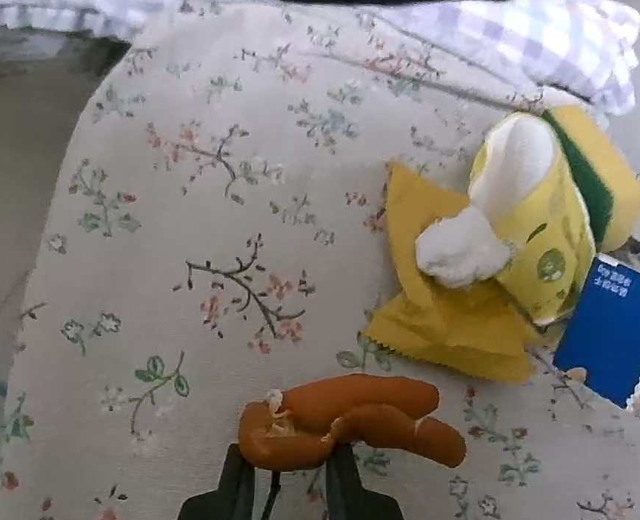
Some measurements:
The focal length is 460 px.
the surface at (391, 335) z-depth (millimetres):
185
nearest to cam (the surface at (338, 485)|the surface at (322, 154)):
surface at (338, 485)
the surface at (270, 309) z-depth (millimetres):
181
distance from the surface at (270, 309) to the surface at (338, 485) (millimetres):
96
